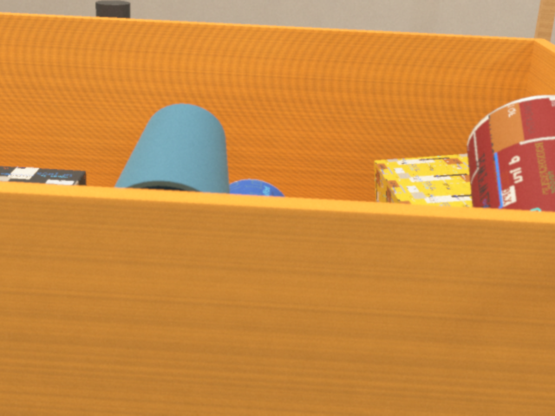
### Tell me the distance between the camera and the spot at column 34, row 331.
The spot at column 34, row 331 sits about 0.297 meters away.

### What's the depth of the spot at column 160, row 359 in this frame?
Roughly 0.300 meters from the viewpoint.

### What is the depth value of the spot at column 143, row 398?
Close to 0.307 meters.

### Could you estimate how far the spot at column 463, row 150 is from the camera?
0.673 meters, roughly.

